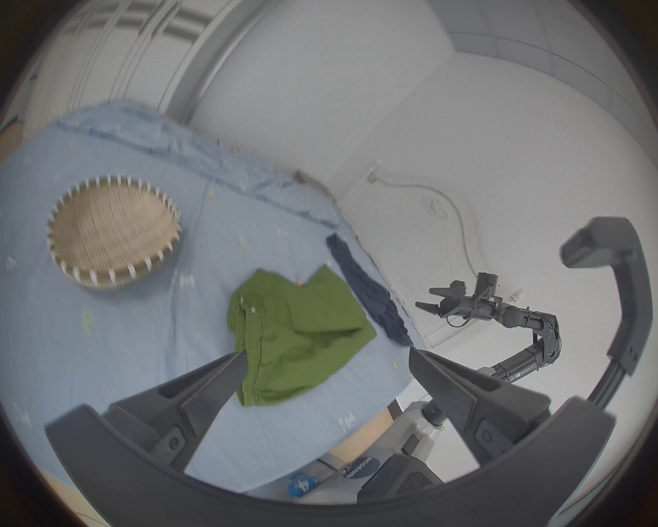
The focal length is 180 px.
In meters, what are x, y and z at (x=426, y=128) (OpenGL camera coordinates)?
(0.810, 1.127, -1.139)

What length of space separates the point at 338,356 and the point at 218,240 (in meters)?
0.424

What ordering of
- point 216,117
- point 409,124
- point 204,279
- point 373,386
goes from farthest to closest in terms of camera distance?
1. point 409,124
2. point 216,117
3. point 373,386
4. point 204,279

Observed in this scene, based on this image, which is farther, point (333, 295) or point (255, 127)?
point (255, 127)

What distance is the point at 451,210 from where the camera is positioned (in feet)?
3.042

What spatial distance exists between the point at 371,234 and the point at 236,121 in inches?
58.99

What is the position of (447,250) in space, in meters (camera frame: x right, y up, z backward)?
(0.683, 0.079, -0.910)

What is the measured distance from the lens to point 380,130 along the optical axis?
5.009ft

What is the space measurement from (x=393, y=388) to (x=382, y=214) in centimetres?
112.0

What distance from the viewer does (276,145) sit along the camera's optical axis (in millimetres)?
1454

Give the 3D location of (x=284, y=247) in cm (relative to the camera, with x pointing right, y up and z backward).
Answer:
(-15.9, 5.9, -62.3)

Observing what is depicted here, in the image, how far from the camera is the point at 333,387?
35.9 centimetres

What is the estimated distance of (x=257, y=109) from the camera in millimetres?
1156

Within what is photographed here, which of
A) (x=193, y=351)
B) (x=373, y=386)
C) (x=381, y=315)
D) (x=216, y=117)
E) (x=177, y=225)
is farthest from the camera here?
(x=216, y=117)

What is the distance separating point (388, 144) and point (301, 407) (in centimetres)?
186.7

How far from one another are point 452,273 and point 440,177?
647 millimetres

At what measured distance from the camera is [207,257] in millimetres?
369

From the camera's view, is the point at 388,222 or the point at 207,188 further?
the point at 388,222

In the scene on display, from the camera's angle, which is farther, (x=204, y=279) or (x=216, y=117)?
(x=216, y=117)

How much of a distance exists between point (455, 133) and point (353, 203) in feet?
3.309

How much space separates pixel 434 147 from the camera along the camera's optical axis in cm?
106.6

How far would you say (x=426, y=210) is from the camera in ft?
3.412

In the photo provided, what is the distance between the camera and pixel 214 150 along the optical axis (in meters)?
0.686
